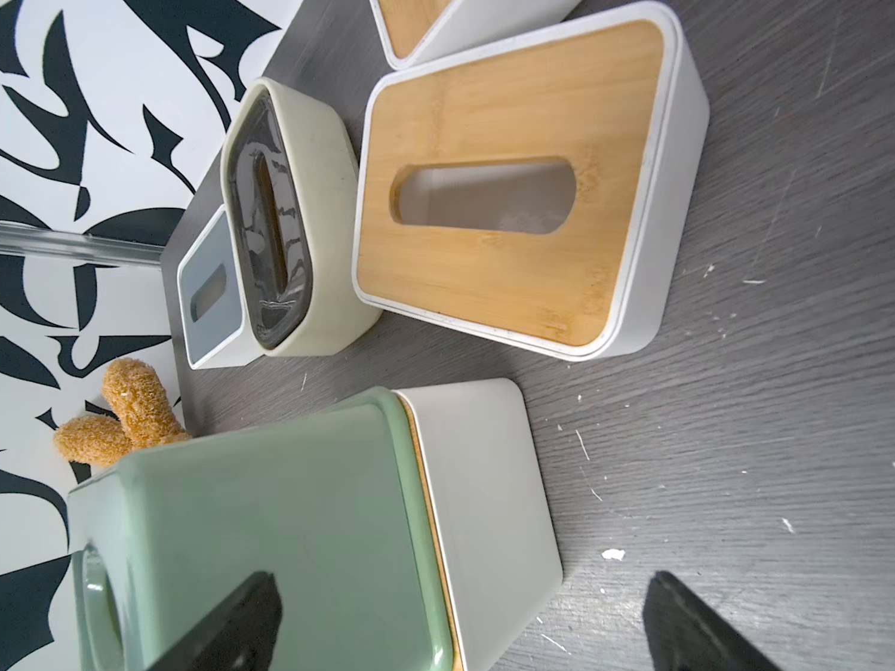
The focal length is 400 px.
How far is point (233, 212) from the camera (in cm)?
35.9
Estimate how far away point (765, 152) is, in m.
0.169
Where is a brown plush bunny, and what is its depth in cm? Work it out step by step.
Pixel: (96, 439)
Edge pixels: (58, 449), (164, 392)
Span in the image = sqrt((164 - 58)^2 + (449 - 392)^2) = 120 px
Physical span ≈ 17.4 cm
Distance from the camera = focal length * physical span / span in the image = 400 * 17.4 / 120 = 58.0 cm
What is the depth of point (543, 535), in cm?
23.2
